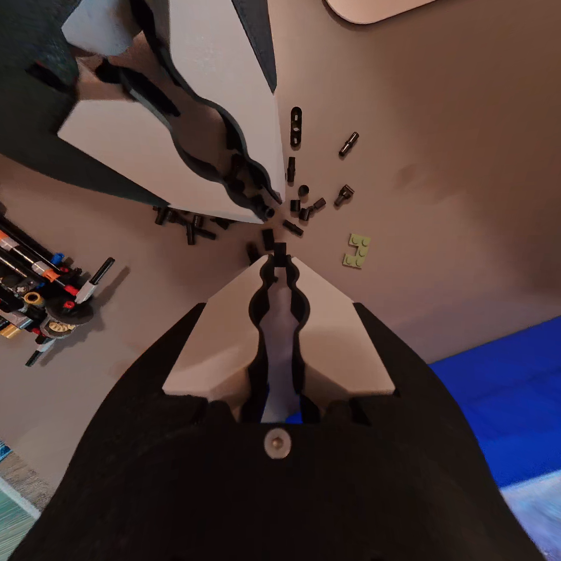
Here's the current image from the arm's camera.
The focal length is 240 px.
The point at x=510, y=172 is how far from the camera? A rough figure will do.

around 7 inches

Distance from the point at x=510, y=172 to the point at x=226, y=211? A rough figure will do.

around 8 inches

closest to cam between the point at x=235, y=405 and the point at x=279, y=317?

the point at x=235, y=405

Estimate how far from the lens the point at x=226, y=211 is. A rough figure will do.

around 5 inches

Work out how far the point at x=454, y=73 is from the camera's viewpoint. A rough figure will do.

around 6 inches

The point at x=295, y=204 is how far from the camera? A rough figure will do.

around 7 inches

